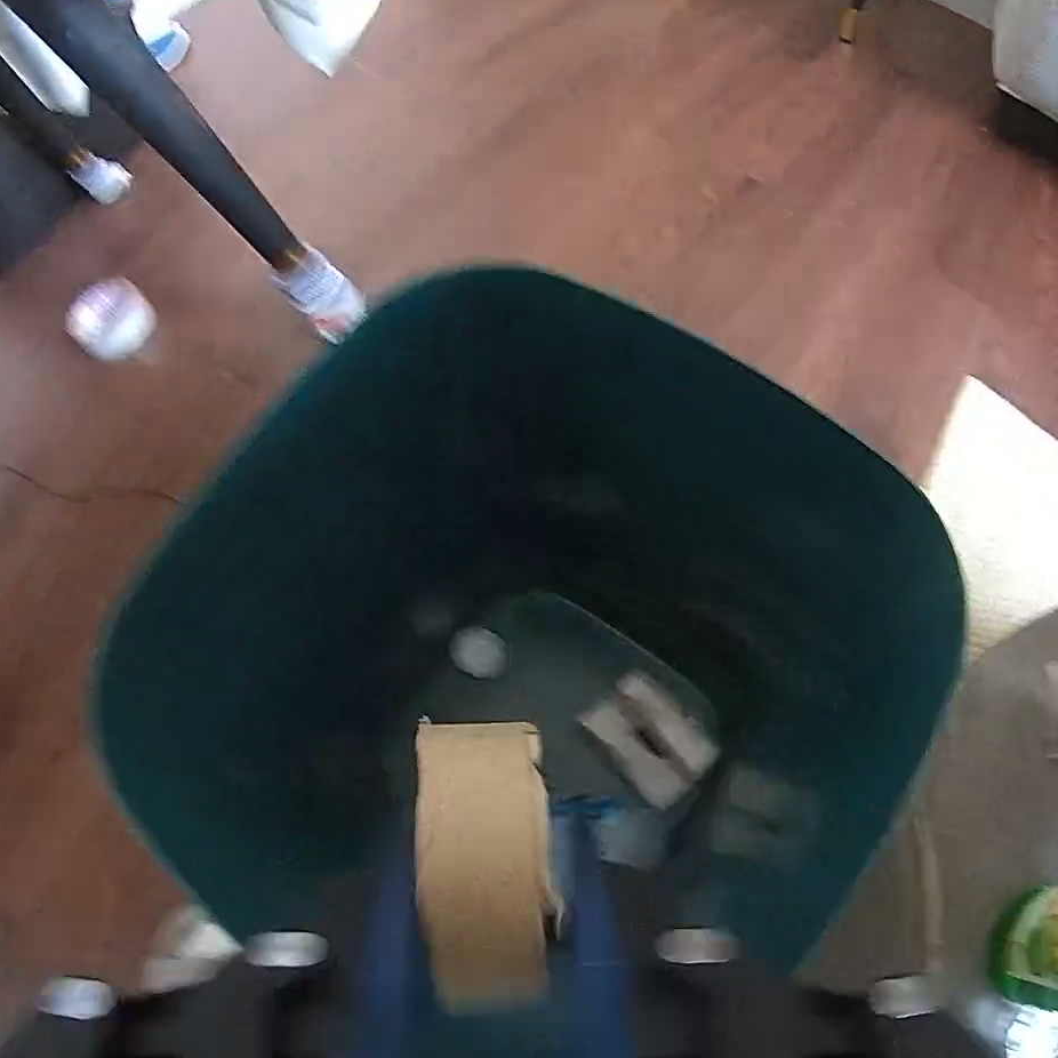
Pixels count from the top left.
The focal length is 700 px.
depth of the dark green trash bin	25.5 cm.
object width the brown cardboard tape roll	1.9 cm.
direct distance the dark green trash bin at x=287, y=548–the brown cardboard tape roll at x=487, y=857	18.9 cm.
